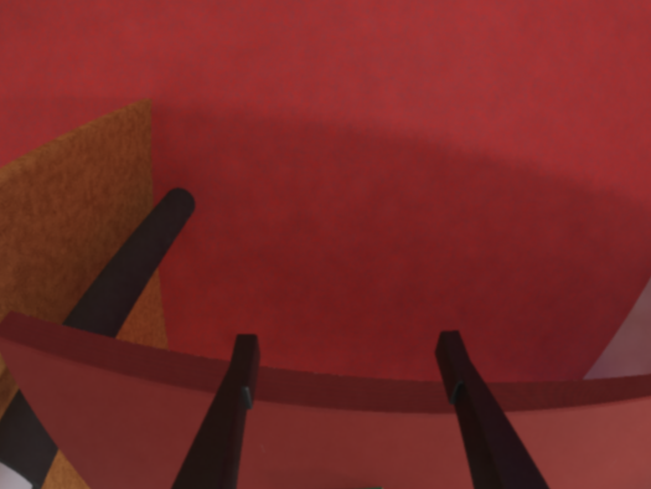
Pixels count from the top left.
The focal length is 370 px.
[request] Seen from the camera, which is farther off, the spot at column 603, row 63 or the spot at column 86, row 241?
[reply] spot at column 603, row 63
[request] Of the spot at column 548, row 266 and the spot at column 99, row 220, which one is farther from the camera?
[reply] spot at column 548, row 266
[request] Length of the straight line joining the spot at column 603, row 63 and the spot at column 474, row 185? (Unit: m) Just the number.
[reply] 0.532
[request] What distance separates the spot at column 396, row 339 from the camera? (Unit: m) Just the number.
[reply] 1.217
[request] what depth is the spot at column 60, row 408 at
(Unit: m) Just the number.
[reply] 0.212
[request] what's the real distance the spot at column 60, row 408 to the spot at column 548, row 266
(Unit: m) Just the number.
[reply] 1.267
[request] Estimate the distance between the camera and the spot at column 474, row 185. (Unit: m) Just the number.
[reply] 0.938
